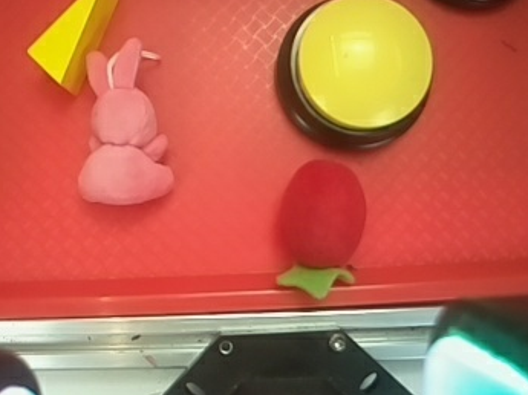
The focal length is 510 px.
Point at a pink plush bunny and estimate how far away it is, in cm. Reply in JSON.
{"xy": [124, 137], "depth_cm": 25.5}
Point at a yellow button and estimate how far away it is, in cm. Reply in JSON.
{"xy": [358, 66], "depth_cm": 25.8}
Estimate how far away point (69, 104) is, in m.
0.287
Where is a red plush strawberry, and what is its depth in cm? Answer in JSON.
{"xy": [322, 218], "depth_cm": 25.1}
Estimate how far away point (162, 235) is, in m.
0.285
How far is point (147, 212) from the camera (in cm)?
28.5
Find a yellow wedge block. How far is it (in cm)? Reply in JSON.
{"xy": [75, 32], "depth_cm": 26.0}
